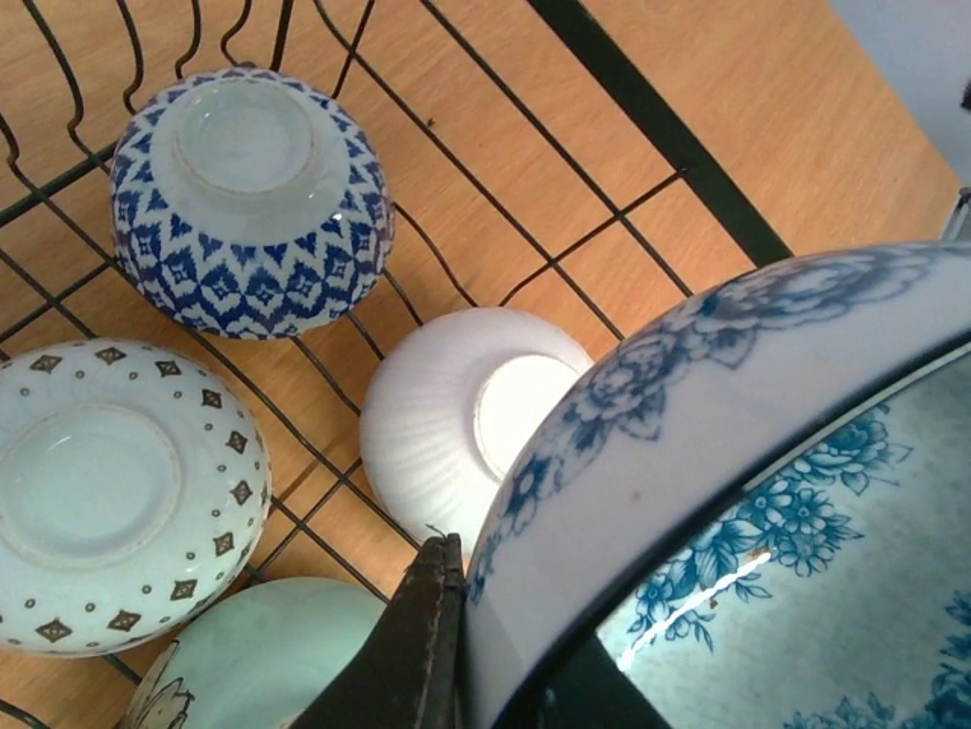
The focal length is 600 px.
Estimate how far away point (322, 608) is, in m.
0.23
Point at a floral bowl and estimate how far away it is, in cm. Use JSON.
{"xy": [725, 538], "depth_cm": 12.5}
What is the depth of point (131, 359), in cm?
20.5
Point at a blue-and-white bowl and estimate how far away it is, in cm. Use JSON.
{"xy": [254, 213], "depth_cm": 21.0}
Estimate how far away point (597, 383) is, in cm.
8.0
